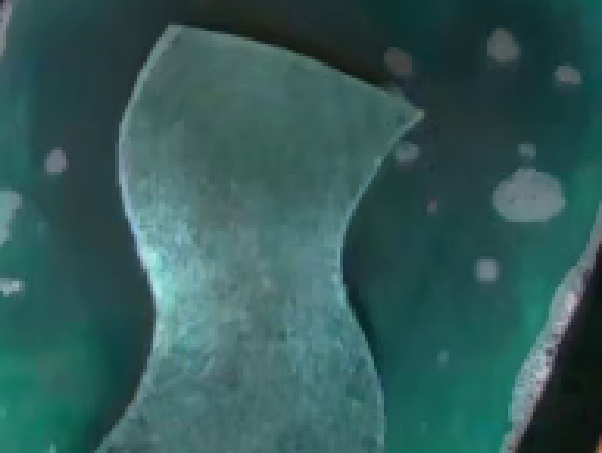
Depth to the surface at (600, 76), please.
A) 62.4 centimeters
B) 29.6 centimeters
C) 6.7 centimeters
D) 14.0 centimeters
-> B
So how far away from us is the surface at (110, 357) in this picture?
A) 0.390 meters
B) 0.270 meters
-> B
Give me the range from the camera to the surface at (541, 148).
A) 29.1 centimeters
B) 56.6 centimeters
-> A
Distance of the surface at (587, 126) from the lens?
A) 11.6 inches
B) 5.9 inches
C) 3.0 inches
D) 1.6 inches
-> A
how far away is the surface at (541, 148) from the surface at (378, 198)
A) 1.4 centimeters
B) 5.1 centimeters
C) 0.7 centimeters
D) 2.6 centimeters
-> B
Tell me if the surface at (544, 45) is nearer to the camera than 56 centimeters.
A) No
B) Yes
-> B
